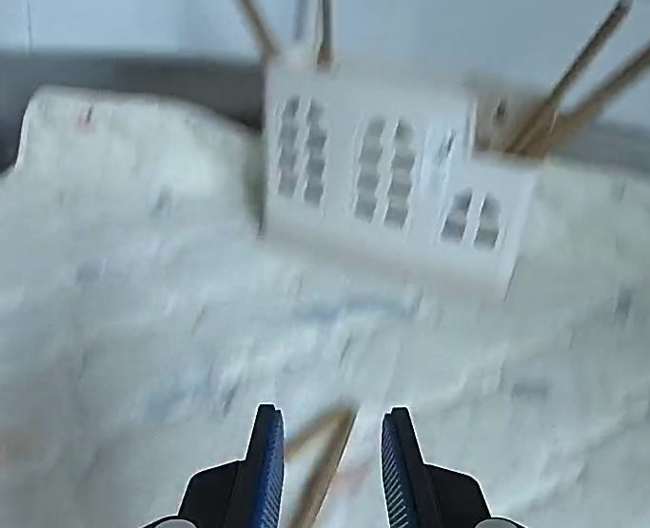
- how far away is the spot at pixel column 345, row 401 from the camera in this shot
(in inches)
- 12.4 in
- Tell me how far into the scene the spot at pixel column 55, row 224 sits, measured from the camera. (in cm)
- 45.9 cm
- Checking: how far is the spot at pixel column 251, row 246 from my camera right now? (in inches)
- 17.5 in
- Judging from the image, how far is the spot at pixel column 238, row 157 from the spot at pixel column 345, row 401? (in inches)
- 10.3 in
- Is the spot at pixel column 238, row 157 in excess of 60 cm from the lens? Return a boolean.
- false
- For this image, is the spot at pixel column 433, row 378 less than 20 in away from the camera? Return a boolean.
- true
